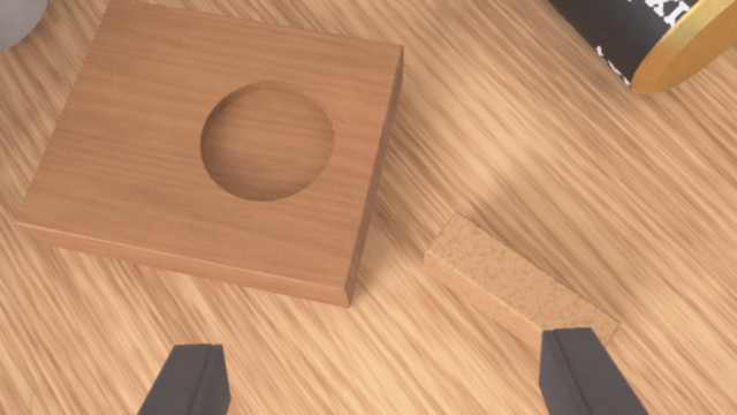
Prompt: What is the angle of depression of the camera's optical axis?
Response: Roughly 68 deg

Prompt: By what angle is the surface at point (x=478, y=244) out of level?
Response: Roughly 0 deg

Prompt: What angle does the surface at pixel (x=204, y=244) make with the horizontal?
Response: Roughly 0 deg

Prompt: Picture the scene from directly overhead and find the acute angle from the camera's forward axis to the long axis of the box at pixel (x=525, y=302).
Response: Roughly 48 deg

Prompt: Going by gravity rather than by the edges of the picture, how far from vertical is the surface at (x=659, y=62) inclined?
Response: Roughly 7 deg

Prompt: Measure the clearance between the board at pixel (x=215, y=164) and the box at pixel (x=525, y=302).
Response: Roughly 2 cm

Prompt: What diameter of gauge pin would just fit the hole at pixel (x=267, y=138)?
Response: Roughly 4 cm

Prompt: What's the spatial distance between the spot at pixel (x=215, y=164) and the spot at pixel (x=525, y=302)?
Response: Roughly 10 cm

